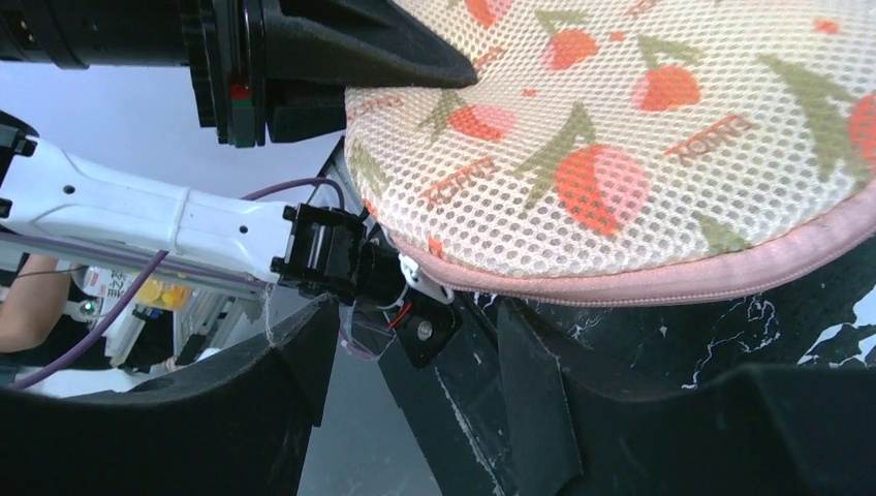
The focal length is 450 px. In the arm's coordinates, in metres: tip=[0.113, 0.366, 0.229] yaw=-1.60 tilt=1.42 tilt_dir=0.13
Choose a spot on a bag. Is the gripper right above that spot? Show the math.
Bag: at (639, 173)
Spot straight below the gripper: (664, 385)
Error right in the image ≈ 0.078 m (measured in the arm's xy plane; from this camera angle, the point appears left of the landing spot)
Error up in the image ≈ 0.013 m
Image right, in the arm's axes = (cos(yaw), sin(yaw)) = (cos(-1.60), sin(-1.60)) = (-0.029, -1.000)
Image up, in the arm's axes = (-sin(yaw), cos(yaw)) = (1.000, -0.029)
Move = error right × image right + error up × image up = 0.078 × (-0.029, -1.000) + 0.013 × (1.000, -0.029) = (0.011, -0.078) m
Target = tip + move = (0.113, 0.366) + (0.011, -0.078) = (0.124, 0.288) m
Distance to move = √(0.011² + (-0.078)²) = 0.079 m
Lined up (within 0.02 m)? 0.079 ≥ 0.02, so no
